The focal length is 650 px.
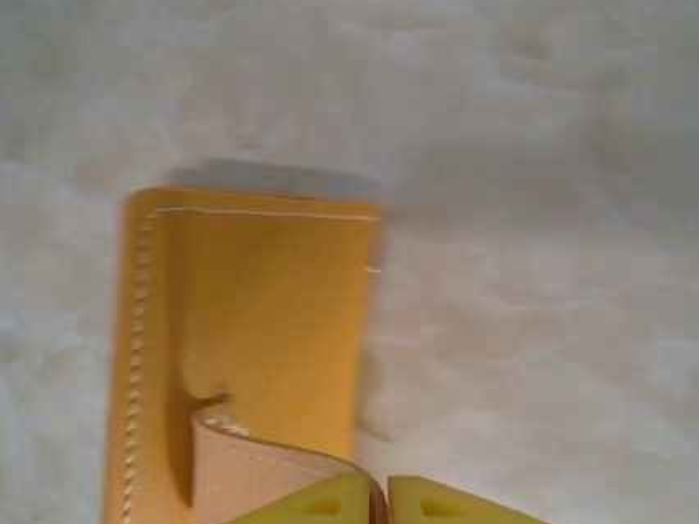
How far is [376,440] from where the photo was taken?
7.34 inches

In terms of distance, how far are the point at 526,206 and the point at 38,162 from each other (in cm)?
18.2

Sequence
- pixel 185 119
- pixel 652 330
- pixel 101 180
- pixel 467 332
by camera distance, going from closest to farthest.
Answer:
pixel 652 330
pixel 467 332
pixel 185 119
pixel 101 180

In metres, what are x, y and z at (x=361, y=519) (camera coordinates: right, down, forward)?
(0.001, 0.030, 0.075)

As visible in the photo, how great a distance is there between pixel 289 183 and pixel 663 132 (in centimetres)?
10.1

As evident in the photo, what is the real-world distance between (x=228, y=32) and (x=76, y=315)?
11.9 centimetres

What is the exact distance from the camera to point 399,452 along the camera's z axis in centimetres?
18.3

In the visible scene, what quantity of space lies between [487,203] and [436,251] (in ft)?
0.061

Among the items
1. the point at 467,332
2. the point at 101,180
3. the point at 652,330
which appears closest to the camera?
the point at 652,330

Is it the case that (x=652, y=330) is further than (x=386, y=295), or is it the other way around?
(x=386, y=295)

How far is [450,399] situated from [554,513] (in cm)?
3.9

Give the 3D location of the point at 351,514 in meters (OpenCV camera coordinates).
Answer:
(0.000, 0.030, 0.076)

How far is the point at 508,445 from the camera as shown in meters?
0.168

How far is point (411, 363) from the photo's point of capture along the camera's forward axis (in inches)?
7.04

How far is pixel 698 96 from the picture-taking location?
0.458ft

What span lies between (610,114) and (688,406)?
2.75 inches

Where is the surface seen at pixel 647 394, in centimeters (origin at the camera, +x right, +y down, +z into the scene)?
(7.0, 3.1, 15.0)

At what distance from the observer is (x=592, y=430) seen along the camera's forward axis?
15.7 cm

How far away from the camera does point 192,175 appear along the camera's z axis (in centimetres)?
20.9

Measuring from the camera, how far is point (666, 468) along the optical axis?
15.0 cm

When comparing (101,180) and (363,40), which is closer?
(363,40)

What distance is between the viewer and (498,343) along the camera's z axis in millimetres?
167

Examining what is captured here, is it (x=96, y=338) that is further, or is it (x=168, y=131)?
(x=96, y=338)
